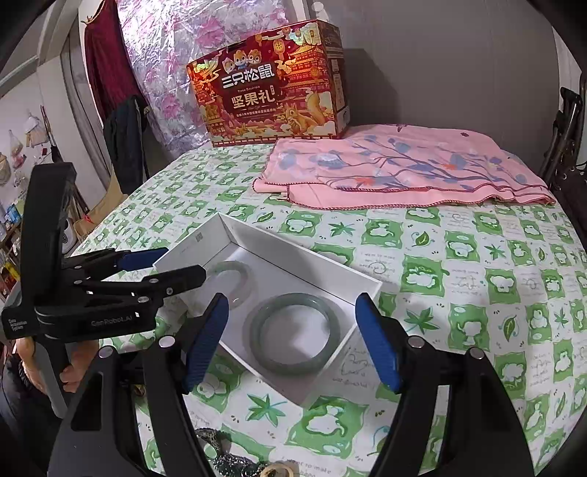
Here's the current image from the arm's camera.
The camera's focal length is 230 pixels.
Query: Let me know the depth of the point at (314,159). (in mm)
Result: About 364 mm
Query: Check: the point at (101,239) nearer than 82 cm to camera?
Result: Yes
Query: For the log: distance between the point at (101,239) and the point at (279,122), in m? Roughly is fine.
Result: About 0.48 m
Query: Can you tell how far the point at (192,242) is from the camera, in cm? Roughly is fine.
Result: About 22 cm
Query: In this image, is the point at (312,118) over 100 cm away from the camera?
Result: No
